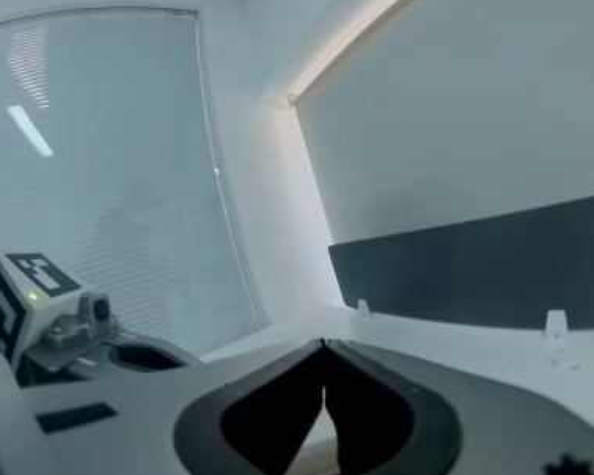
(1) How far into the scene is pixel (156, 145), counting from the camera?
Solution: Roughly 84.5 centimetres.
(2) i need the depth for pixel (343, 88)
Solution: Pixel (343, 88) sits about 76.4 centimetres away.
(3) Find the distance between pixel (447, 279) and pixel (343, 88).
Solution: 72.9 centimetres or so.
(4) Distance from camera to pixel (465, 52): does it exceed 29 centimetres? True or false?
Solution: true
